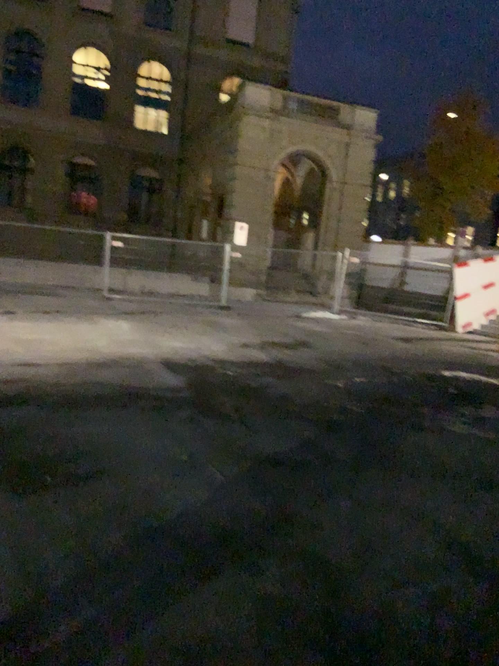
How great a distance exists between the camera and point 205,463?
413 cm

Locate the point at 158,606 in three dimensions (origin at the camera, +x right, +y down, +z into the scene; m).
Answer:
(-0.39, 1.21, 2.41)

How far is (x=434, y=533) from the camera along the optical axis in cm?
329

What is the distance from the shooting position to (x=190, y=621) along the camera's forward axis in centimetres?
233

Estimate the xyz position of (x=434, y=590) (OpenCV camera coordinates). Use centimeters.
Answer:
(89, 128, 269)

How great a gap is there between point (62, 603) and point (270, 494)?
5.28 ft

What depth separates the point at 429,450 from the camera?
15.8 ft

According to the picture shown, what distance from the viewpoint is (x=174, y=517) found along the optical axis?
3.25 metres

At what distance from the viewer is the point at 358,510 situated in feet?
11.6

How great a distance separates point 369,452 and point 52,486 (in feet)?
8.20

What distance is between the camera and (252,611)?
243cm

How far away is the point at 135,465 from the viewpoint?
13.0ft

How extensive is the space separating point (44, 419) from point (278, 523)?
2.51 meters

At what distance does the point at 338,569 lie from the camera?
9.22 feet

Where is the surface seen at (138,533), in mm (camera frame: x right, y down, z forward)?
(-602, 1127, 3027)
